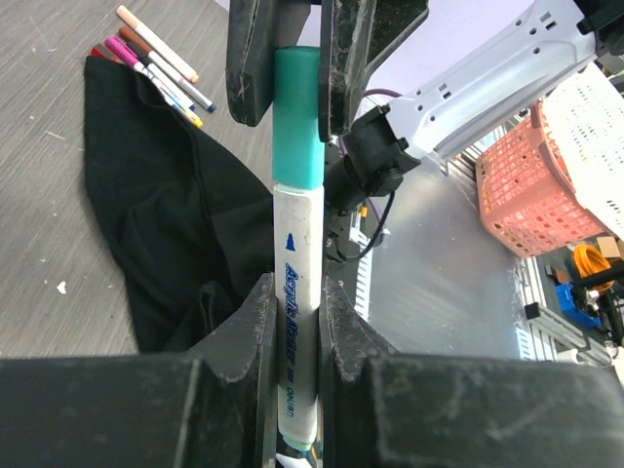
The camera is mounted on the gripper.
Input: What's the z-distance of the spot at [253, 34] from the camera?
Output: The depth is 3 inches.
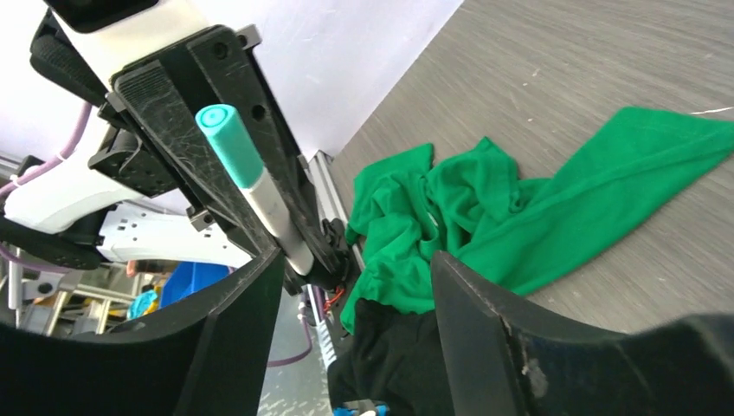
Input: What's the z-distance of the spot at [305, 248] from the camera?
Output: The depth is 7 inches.
